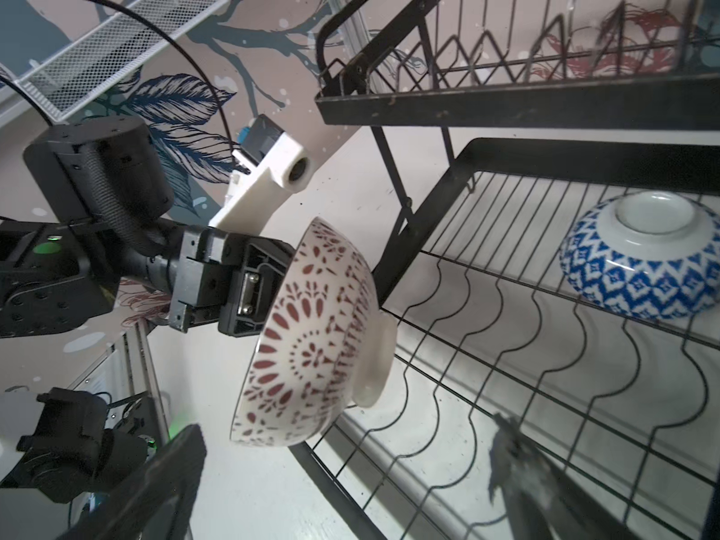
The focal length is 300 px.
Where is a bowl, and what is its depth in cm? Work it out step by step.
Pixel: (649, 248)
Edge pixels: (646, 318), (649, 191)
Apparent size = sqrt((649 - 646)^2 + (318 - 191)^2) = 127 px
Real size: about 9.6 cm
Depth = focal length * real size / apparent size = 300 * 9.6 / 127 = 22.7 cm
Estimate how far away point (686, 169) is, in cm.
28.3
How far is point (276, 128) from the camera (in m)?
0.209
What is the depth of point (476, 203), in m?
0.394
